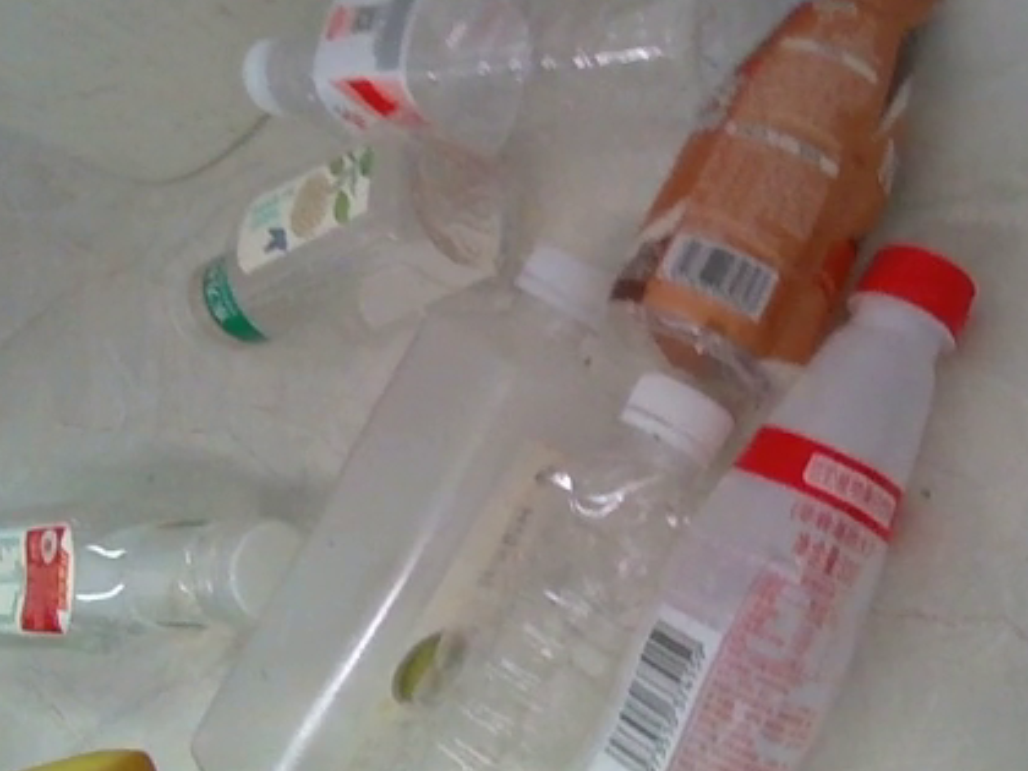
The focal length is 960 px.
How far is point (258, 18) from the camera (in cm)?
42.9
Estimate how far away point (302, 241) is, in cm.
33.2
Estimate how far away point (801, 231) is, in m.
0.249
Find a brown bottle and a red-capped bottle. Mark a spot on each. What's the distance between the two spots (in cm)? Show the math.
Brown bottle: at (799, 189), depth ≈ 24.8 cm
Red-capped bottle: at (774, 583), depth ≈ 22.8 cm
Difference in the image plane ≈ 9.9 cm
Depth difference = 24.8 - 22.8 = 2.0 cm
Total distance = √(difference in the image plane² + depth difference²) = √(9.9² + 2.0²) = 10.1 cm
